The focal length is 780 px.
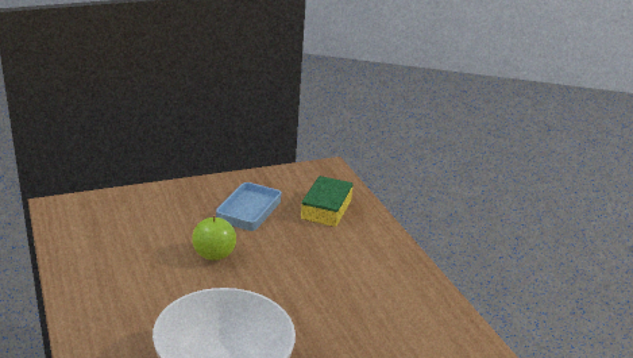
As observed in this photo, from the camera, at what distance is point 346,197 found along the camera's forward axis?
1.222 meters

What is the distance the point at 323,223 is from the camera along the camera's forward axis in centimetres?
119.7

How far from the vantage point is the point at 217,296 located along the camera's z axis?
0.949 m

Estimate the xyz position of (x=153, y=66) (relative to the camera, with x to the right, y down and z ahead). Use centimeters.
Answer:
(-30.1, -20.7, 142.4)

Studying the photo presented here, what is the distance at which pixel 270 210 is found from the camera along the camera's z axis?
1.211 meters

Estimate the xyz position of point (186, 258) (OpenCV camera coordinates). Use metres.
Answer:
(-0.184, 0.113, 1.095)

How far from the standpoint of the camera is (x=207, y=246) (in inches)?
41.91

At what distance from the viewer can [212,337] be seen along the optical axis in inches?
37.12

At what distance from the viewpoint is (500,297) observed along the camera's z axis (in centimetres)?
238.1

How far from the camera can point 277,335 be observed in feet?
3.031

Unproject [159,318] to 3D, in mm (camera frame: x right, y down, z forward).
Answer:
(-182, 162, 891)

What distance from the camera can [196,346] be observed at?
0.929 meters
